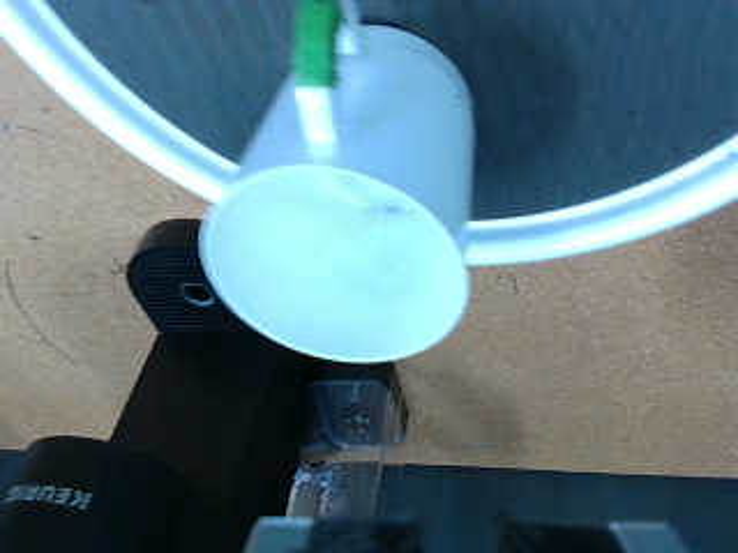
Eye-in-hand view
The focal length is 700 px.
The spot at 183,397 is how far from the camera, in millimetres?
~578mm
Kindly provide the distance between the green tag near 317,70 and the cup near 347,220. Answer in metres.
~0.097m
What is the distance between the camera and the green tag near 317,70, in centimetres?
~15.8cm
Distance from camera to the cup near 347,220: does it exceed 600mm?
No
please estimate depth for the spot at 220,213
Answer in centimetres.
~18.5cm
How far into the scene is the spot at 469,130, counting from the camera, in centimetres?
~22.1cm
